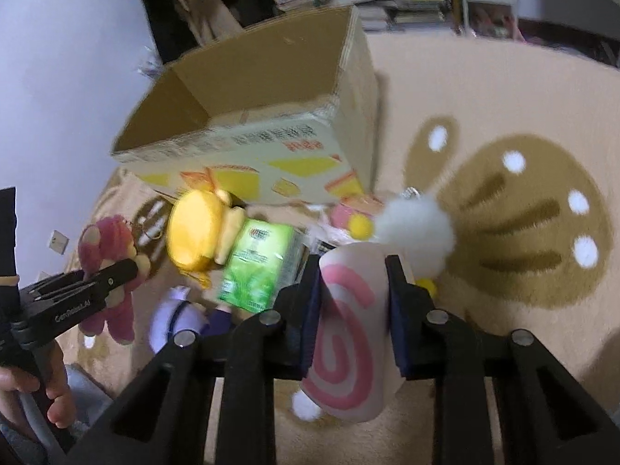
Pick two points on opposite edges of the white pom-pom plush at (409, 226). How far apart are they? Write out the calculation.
Real size ~ 5.5 cm
Edge pixels: (386, 202), (445, 264)
Size in the image = sqrt((445 - 386)**2 + (264 - 202)**2) = 86 px
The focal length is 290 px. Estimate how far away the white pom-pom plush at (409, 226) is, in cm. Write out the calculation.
Depth = focal length * real size / size in the image = 290 * 5.5 / 86 = 18.5 cm
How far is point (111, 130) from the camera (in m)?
0.903
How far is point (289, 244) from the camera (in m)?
0.213
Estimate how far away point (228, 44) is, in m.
0.260
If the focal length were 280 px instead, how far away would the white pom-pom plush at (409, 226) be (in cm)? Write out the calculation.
Depth = focal length * real size / size in the image = 280 * 5.5 / 86 = 17.9 cm
